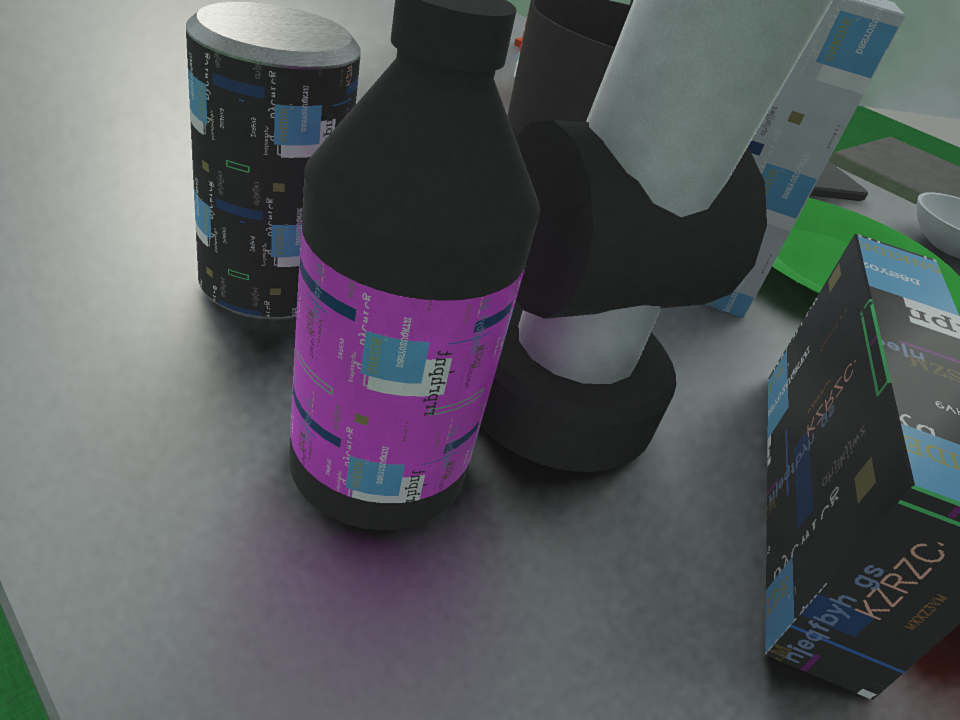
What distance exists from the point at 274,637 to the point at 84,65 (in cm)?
47.6

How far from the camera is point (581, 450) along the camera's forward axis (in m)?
0.281

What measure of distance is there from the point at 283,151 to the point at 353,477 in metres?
0.131

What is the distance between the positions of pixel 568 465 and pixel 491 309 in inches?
4.14

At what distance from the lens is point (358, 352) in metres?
0.204

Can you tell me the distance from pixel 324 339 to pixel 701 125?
12.9cm

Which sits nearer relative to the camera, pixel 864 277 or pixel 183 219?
pixel 864 277

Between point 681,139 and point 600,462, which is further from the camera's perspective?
point 600,462

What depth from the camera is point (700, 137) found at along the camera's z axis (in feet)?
0.706

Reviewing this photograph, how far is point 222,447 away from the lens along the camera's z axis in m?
0.266

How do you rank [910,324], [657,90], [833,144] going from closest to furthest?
1. [657,90]
2. [910,324]
3. [833,144]

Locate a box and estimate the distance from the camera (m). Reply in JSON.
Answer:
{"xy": [865, 473], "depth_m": 0.220}

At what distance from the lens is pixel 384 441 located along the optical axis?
0.224 meters

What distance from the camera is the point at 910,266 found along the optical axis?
30.5 cm

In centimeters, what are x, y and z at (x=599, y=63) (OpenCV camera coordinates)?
(8.2, -20.2, 48.4)

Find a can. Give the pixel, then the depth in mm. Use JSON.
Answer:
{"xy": [260, 142], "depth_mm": 272}

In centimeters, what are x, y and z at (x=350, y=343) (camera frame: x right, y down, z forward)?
(-3.7, -0.5, 20.3)

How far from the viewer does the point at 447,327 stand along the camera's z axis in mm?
199

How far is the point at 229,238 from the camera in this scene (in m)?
0.300
